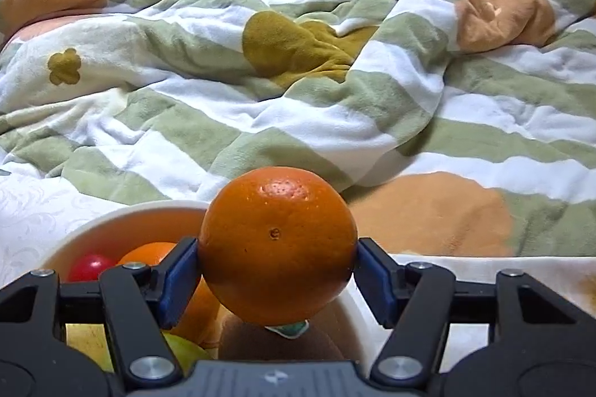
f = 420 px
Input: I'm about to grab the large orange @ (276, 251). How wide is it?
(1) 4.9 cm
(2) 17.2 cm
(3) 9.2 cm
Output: 1
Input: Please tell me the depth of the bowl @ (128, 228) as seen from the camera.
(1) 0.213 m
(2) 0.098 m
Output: 1
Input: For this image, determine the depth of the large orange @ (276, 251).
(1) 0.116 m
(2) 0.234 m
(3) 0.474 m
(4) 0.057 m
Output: 1
